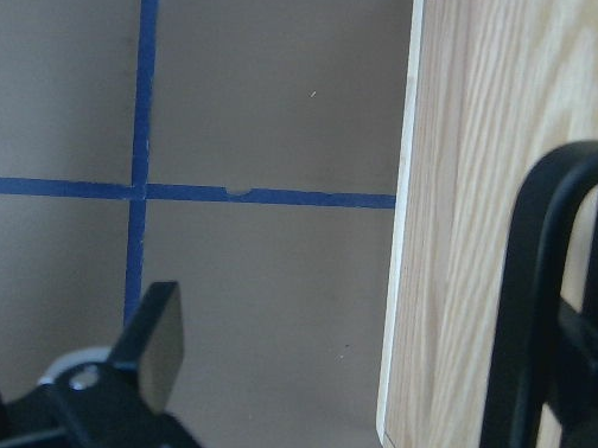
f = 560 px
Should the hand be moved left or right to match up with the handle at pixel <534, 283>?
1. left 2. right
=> 2
